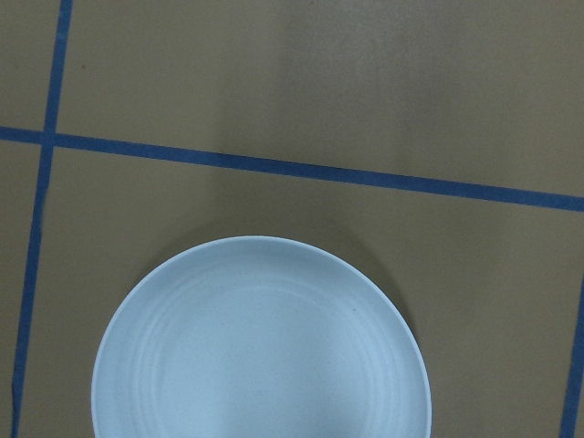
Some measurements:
Operator: Less than 600 millimeters from the camera: is that where the point at <11, 186> is? (yes/no)
Robot: Yes
Operator: How far into the scene is the point at <506, 80>, counting from the camera in millimeters? No need to be exact. Digits only.
Robot: 292
Operator: how far between the point at <95, 156> and the point at <321, 391>
Report lengths in millimeters. No need to be exact. Digits only.
Robot: 240
Operator: How far from the camera would you say the point at <253, 218> is in millimeters? No need to be exact. Digits only.
Robot: 309
Operator: Work out how far the point at <230, 297> is from the camera's viewpoint. Report lengths in millimeters. No need to be exact. Digits only.
Robot: 304
Operator: Distance of the point at <253, 218> relative to the point at <11, 186> in millimeters? No need to be exact. Digits only.
Robot: 187
Operator: How far is the point at <95, 156> from me, looking through this camera in millimeters? No need to be exact. Digits only.
Robot: 315
Operator: What is the depth value of the point at <280, 411> in millimeters? No need to be exact. Digits only.
Robot: 305
